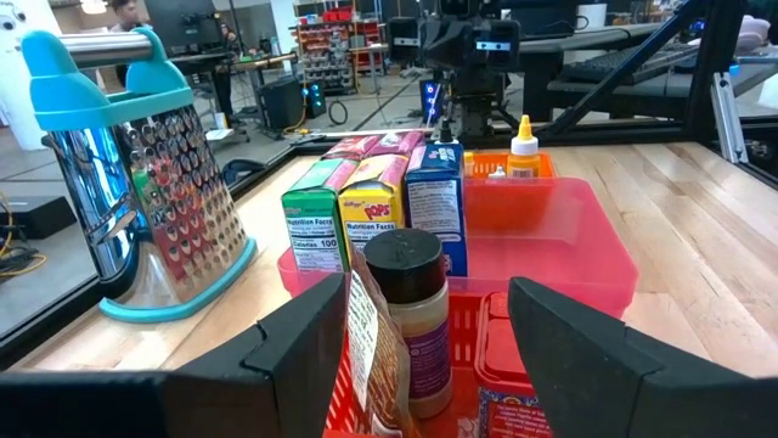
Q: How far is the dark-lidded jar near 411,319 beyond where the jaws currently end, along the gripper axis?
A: 6.3 centimeters
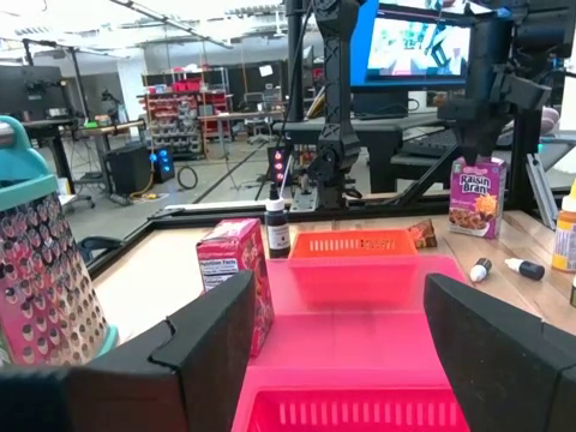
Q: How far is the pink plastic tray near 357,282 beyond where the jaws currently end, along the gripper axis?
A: 31.9 centimeters
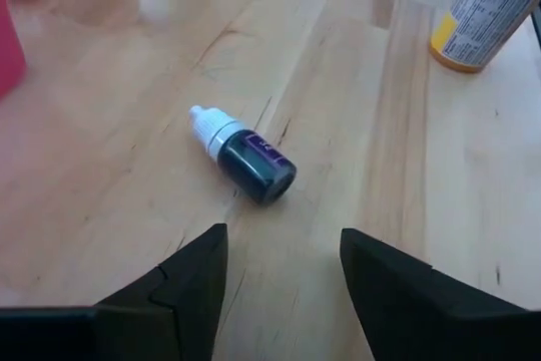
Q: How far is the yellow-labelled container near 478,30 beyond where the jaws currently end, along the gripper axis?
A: 9.1 centimeters
